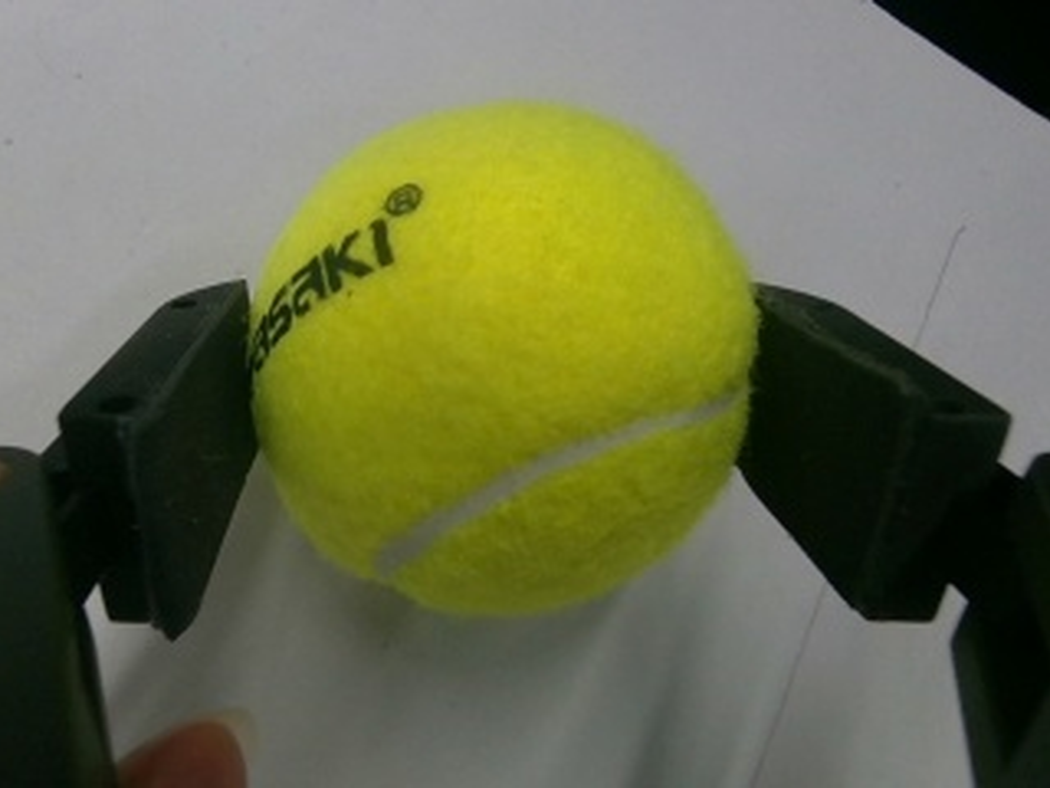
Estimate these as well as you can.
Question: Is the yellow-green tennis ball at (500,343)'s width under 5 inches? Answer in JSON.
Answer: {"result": true}

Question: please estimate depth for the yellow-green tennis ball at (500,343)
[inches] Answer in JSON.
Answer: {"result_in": 2.5}

